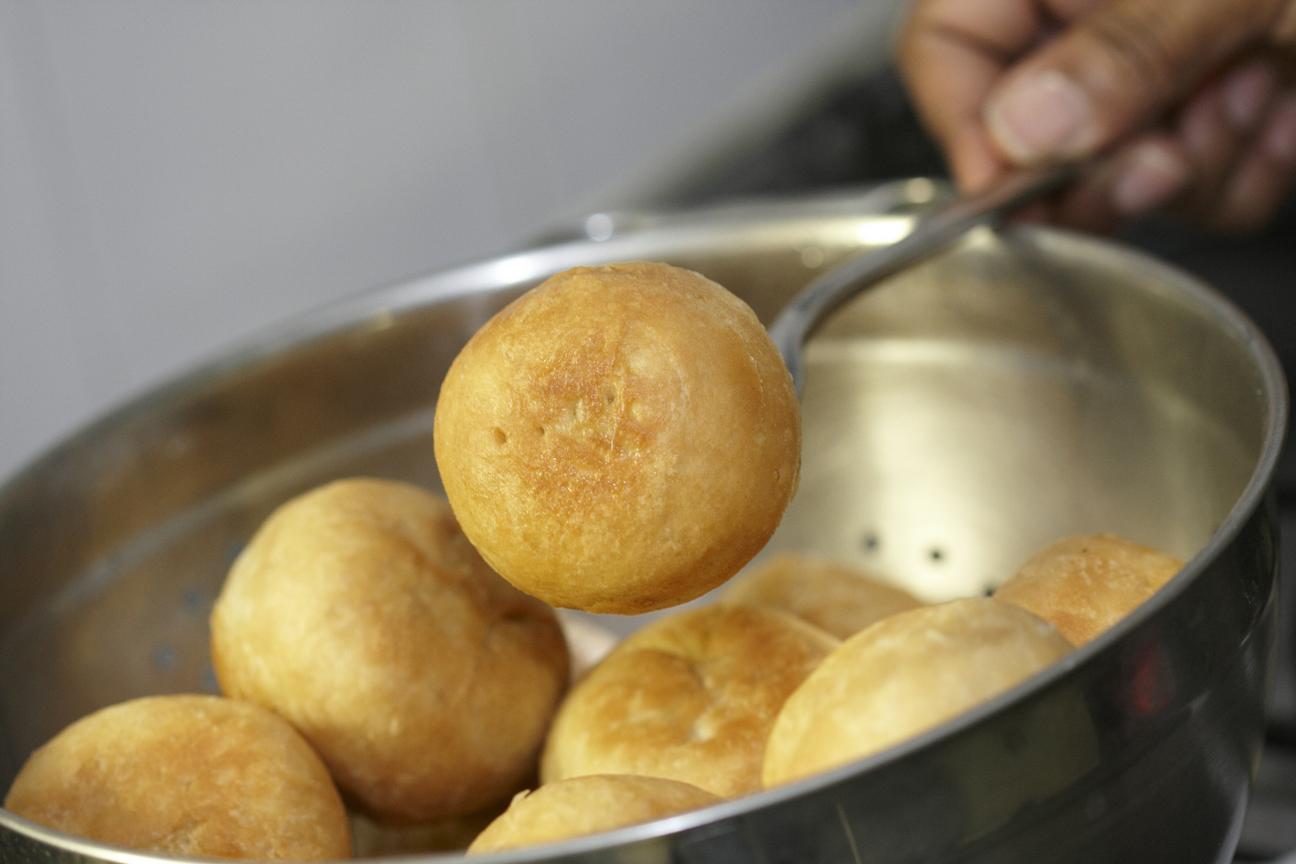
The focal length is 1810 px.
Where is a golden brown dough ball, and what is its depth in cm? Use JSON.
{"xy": [618, 438], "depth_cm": 31.2}
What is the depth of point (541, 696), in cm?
37.1
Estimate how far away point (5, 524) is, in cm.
38.2
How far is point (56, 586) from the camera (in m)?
0.393
